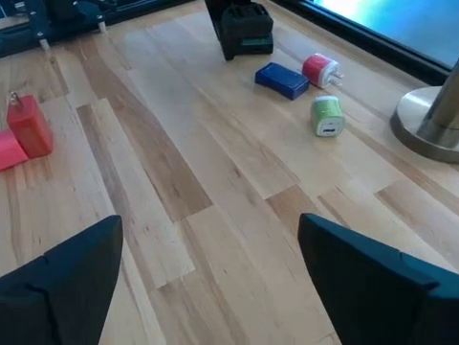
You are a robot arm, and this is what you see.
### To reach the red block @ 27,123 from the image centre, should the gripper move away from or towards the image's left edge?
Towards.

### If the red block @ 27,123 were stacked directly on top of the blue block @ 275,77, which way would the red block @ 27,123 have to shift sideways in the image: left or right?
Right.

